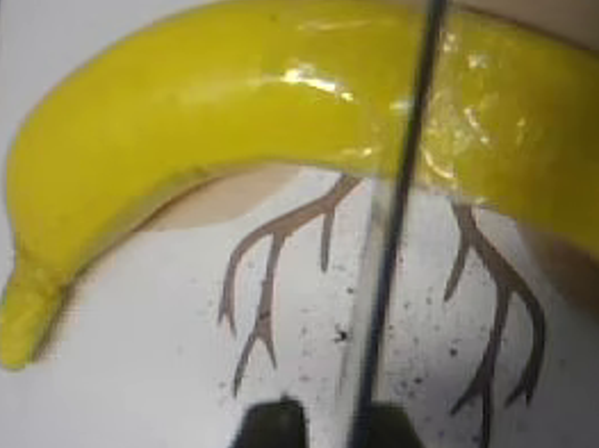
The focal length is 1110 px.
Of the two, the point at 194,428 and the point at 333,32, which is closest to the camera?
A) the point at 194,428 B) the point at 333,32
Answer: B) the point at 333,32
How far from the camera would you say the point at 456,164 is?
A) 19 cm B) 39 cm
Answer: A) 19 cm
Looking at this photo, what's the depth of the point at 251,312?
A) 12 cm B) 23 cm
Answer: B) 23 cm
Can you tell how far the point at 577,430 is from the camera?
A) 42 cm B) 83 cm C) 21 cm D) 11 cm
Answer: C) 21 cm
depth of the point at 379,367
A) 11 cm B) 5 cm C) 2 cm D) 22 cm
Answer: D) 22 cm
